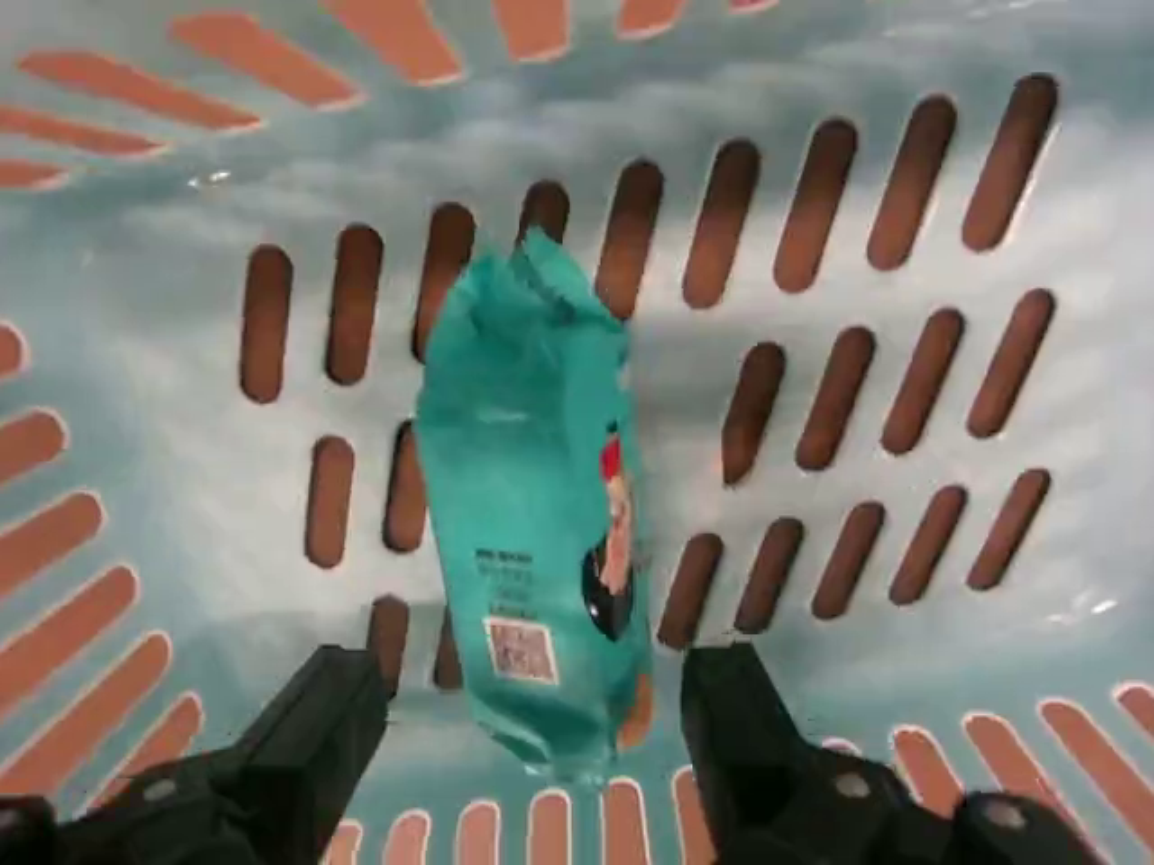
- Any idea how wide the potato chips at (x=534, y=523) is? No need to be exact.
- Somewhere near 42 millimetres.
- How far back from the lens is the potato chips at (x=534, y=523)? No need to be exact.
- Maybe 134 millimetres.
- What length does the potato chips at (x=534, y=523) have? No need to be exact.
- around 113 millimetres
